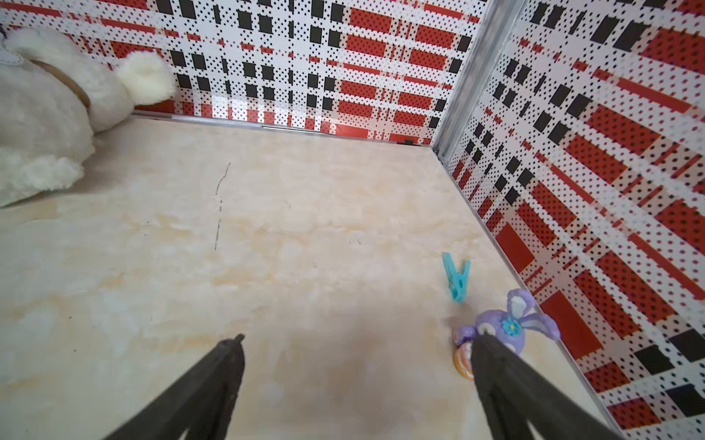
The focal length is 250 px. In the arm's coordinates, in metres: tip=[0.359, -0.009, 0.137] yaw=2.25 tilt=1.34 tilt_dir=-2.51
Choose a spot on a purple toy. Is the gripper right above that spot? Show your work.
Purple toy: at (495, 323)
Going straight down, the gripper lands at: (329, 437)
Gap right in the image ≈ 0.122 m
Gap up in the image ≈ 0.062 m
Image right, in the arm's axes = (cos(yaw), sin(yaw)) = (cos(2.25), sin(2.25)) = (-0.628, 0.778)
Image up, in the arm's axes = (-sin(yaw), cos(yaw)) = (-0.778, -0.628)
Move = gap right × image right + gap up × image up = 0.122 × (-0.628, 0.778) + 0.062 × (-0.778, -0.628) = (-0.125, 0.056) m
Goal = tip + move = (0.359, -0.009) + (-0.125, 0.056) = (0.234, 0.047) m
Distance to move = √((-0.125)² + 0.056²) = 0.137 m
Lined up (within 0.02 m)? 0.137 ≥ 0.02, so no
